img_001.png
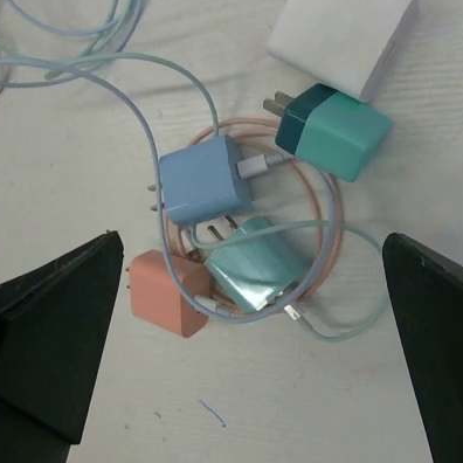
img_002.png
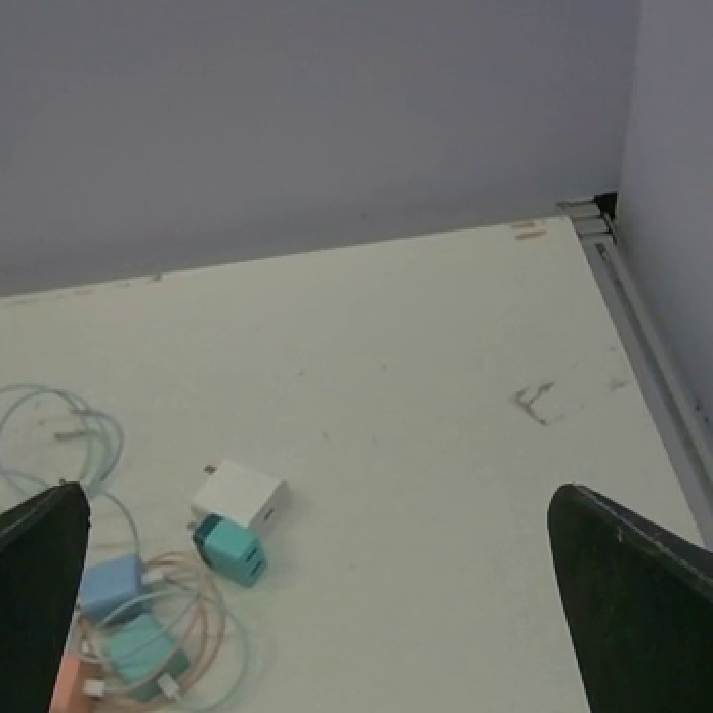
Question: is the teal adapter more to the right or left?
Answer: left

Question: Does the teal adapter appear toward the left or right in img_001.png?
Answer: right

